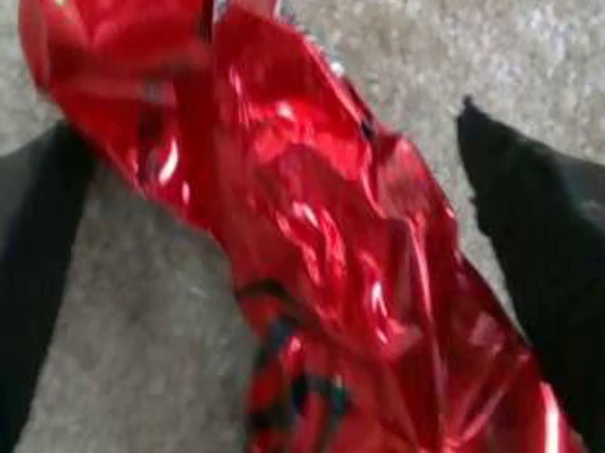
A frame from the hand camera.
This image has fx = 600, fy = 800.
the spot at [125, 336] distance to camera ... 0.12 metres
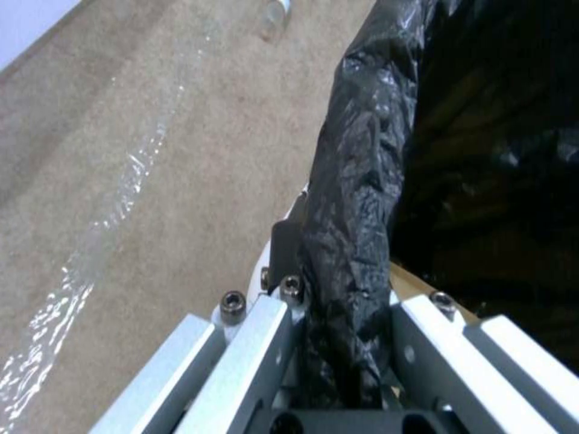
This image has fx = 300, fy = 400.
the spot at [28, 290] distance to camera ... 0.41 metres
